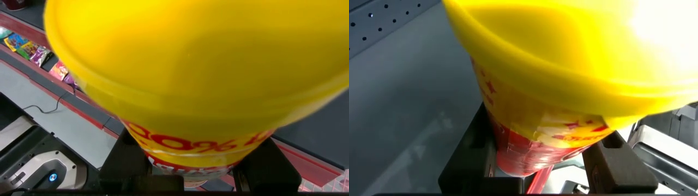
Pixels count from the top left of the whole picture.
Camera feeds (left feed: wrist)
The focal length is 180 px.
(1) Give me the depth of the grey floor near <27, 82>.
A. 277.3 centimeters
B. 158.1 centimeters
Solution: B. 158.1 centimeters
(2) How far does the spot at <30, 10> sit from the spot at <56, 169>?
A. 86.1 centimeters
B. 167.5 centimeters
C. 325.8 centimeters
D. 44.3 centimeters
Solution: D. 44.3 centimeters
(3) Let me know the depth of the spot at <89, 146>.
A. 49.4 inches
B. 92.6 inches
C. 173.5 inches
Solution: A. 49.4 inches
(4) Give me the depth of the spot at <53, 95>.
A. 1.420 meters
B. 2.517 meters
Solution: A. 1.420 meters
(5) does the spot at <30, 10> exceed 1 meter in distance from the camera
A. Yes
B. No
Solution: B. No
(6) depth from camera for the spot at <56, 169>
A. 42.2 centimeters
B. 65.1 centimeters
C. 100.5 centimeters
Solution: A. 42.2 centimeters
